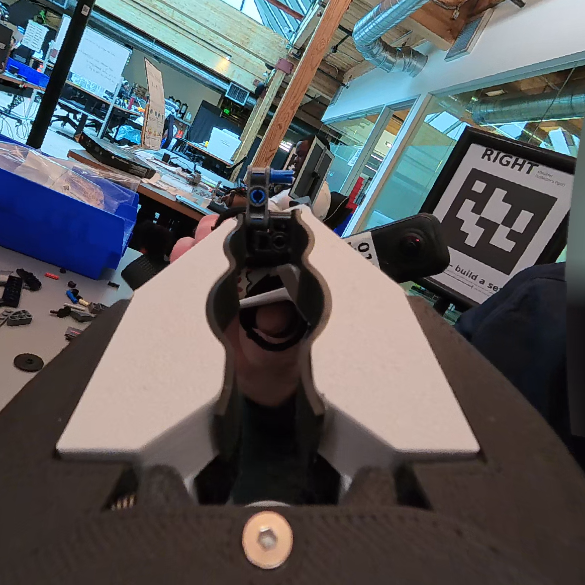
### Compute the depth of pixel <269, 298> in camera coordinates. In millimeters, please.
About 209 mm

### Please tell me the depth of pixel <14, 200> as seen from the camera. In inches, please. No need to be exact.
About 19 in

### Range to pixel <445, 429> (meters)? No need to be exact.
About 0.07 m

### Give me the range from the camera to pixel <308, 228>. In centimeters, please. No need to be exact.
About 12 cm

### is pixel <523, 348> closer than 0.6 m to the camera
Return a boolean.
True

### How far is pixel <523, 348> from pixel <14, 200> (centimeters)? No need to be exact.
About 60 cm

